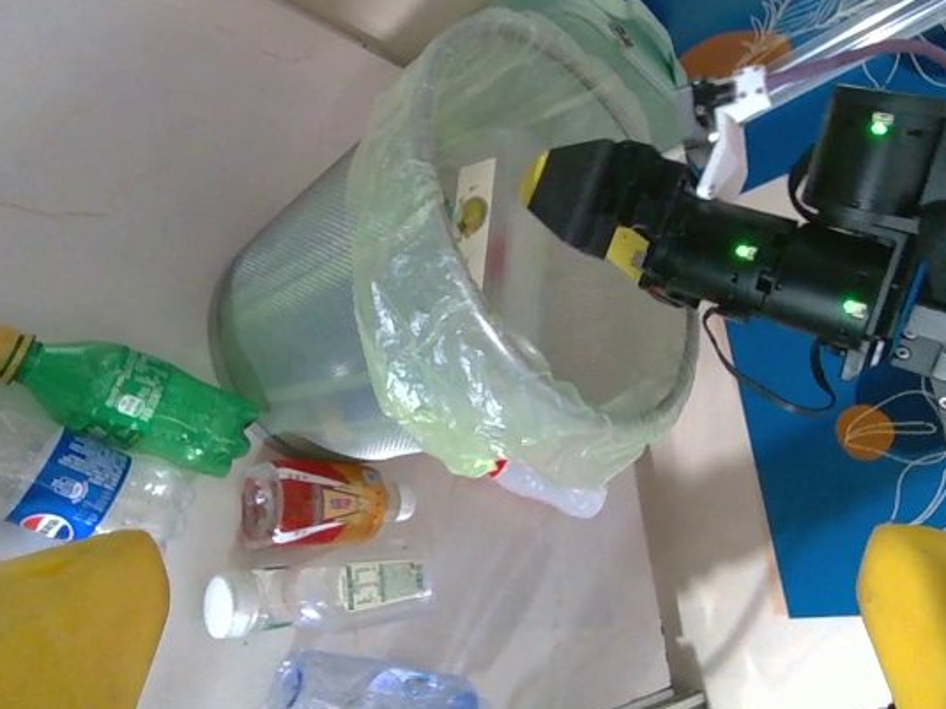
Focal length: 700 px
Which side edge of the image is the translucent whitish plastic bottle near [9, 465] close to, left or right? Return JSON.
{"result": "left"}
Suppose someone pokes the translucent whitish plastic bottle near [9, 465] so it slides left in the picture; does it go toward the centre or away from the centre of the frame? Return JSON.
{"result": "away from the centre"}
